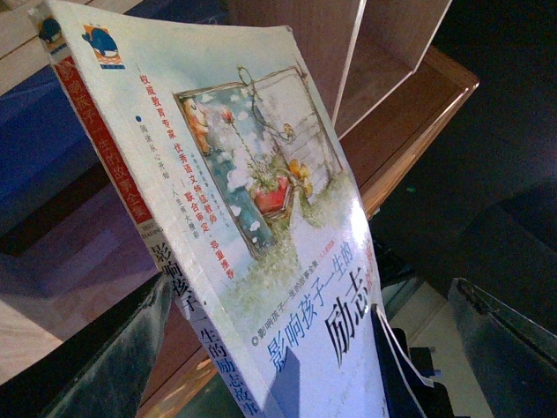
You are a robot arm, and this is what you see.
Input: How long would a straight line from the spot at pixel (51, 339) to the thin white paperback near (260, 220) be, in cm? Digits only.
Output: 63.1
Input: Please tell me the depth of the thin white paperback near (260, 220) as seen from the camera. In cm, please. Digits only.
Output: 14.4
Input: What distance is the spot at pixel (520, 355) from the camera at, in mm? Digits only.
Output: 77
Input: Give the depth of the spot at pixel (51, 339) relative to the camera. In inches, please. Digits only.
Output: 23.4
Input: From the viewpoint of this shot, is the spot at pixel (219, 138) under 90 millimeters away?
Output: no
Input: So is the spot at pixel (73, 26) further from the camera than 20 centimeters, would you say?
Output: no
